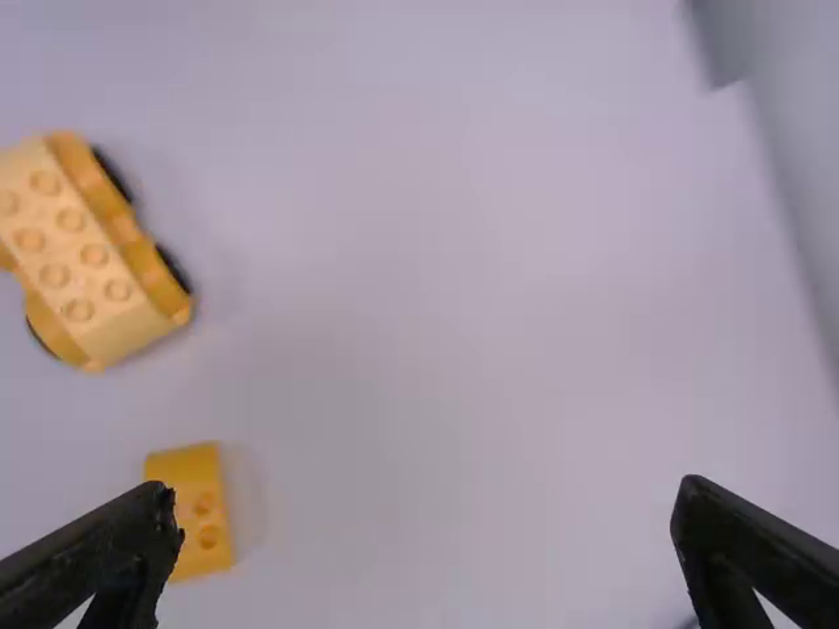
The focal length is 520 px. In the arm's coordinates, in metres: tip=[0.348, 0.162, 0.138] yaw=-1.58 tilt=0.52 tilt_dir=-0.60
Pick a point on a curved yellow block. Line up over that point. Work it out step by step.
Curved yellow block: at (102, 295)
Where the gripper would land: (319, 381)
Error right in the picture ≈ -0.087 m
Error up in the picture ≈ 0.043 m
Picture right, in the arm's axes = (cos(yaw), sin(yaw)) = (cos(-1.58), sin(-1.58)) = (-0.009, -1.000)
Picture up, in the arm's axes = (-sin(yaw), cos(yaw)) = (1.000, -0.009)
Move = error right × picture right + error up × picture up = -0.087 × (-0.009, -1.000) + 0.043 × (1.000, -0.009) = (0.044, 0.087) m
Target = tip + move = (0.348, 0.162) + (0.044, 0.087) = (0.392, 0.249) m
Length of the move = √(0.044² + 0.087²) = 0.097 m
Lined up already (within 0.02 m)? 0.097 ≥ 0.02, so no
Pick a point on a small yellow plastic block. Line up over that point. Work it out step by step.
Small yellow plastic block: at (190, 471)
Where the gripper would land: (319, 381)
Error right in the picture ≈ -0.060 m
Error up in the picture ≈ -0.036 m
Picture right, in the arm's axes = (cos(yaw), sin(yaw)) = (cos(-1.58), sin(-1.58)) = (-0.009, -1.000)
Picture up, in the arm's axes = (-sin(yaw), cos(yaw)) = (1.000, -0.009)
Move = error right × picture right + error up × picture up = -0.060 × (-0.009, -1.000) + (-0.036) × (1.000, -0.009) = (-0.035, 0.060) m
Target = tip + move = (0.348, 0.162) + (-0.035, 0.060) = (0.313, 0.222) m
Length of the move = √((-0.035)² + 0.060²) = 0.069 m
Lined up already (within 0.02 m)? 0.069 ≥ 0.02, so no
